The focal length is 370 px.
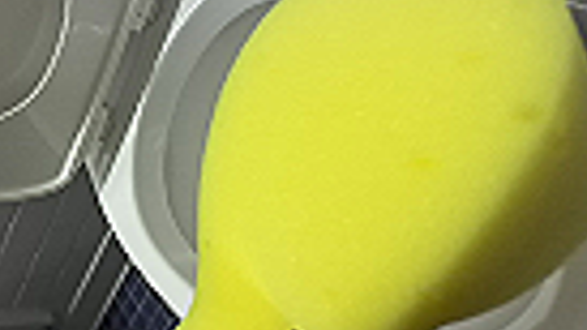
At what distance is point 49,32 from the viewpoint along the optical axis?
1.146 ft

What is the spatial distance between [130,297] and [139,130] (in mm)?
738

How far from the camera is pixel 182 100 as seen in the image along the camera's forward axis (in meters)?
0.453

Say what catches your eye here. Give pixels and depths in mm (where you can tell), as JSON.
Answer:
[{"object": "open bowl", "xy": [164, 152], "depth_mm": 452}, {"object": "sponge", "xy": [396, 165]}]

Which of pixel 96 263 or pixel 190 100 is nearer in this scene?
pixel 190 100

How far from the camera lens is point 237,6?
40.2 cm

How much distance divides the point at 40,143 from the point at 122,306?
0.781 meters

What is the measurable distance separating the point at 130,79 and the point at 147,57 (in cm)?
3.4

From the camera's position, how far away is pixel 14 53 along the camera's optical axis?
34.1 centimetres

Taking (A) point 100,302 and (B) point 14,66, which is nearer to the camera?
(B) point 14,66

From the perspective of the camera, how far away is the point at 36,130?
14.17 inches

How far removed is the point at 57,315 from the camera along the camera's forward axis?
931mm

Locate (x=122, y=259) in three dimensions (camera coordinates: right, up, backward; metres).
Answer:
(-0.474, -0.261, -0.993)

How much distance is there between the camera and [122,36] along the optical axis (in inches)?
14.71

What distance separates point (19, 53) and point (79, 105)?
0.069 meters

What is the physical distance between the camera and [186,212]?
454 millimetres

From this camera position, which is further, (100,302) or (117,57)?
(100,302)

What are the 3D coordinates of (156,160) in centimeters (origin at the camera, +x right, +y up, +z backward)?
(-16.6, 0.5, -44.1)
